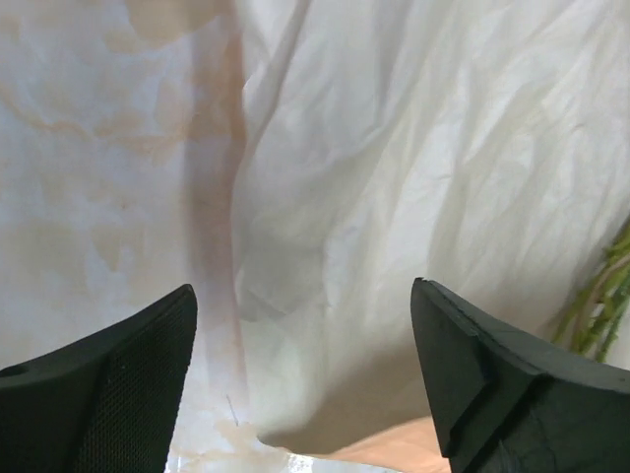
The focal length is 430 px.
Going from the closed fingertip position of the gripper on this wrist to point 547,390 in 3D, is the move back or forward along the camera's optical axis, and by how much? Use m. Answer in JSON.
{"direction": "back", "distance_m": 0.083}

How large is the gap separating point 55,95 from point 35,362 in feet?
0.384

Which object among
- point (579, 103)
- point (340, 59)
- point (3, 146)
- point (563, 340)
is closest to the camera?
point (3, 146)

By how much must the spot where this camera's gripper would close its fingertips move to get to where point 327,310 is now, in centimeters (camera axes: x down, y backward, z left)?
(1.8, -6.3, -0.8)

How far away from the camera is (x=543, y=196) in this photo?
9.98 inches

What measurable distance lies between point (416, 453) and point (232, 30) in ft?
0.727

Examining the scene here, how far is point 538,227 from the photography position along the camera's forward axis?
0.843ft

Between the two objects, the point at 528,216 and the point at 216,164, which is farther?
the point at 528,216

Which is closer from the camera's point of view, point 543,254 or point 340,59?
point 340,59

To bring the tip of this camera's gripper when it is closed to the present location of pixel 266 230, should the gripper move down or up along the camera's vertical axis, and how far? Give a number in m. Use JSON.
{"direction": "up", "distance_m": 0.022}

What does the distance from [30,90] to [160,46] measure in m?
0.051

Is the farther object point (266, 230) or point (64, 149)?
point (266, 230)

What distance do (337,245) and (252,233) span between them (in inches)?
1.62

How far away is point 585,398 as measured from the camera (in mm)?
58

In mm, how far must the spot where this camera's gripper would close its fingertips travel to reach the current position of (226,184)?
69

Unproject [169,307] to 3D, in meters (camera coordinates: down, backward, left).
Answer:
(0.020, -0.116, 0.040)

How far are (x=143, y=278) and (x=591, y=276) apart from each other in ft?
0.908

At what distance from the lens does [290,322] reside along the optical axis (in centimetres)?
20.6

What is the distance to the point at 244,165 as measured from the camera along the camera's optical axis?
0.621 ft

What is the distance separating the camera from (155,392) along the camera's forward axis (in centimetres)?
10.4

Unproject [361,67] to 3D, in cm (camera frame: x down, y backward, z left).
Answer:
(-7.9, -19.9, -2.2)

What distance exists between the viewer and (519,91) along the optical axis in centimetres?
23.3

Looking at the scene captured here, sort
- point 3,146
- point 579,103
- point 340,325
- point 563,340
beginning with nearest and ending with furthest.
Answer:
point 3,146, point 340,325, point 579,103, point 563,340

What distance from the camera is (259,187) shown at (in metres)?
0.194

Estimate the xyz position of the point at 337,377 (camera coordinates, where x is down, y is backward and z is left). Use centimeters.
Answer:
(7.4, -22.3, -1.2)

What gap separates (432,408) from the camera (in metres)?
0.126

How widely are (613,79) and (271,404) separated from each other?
27.2cm
